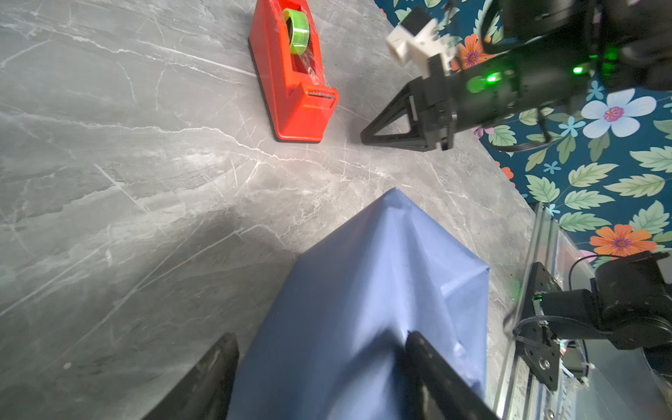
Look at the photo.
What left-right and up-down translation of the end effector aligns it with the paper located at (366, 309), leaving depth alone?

right: 18 mm / up: 14 mm

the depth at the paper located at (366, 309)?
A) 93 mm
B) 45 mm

A

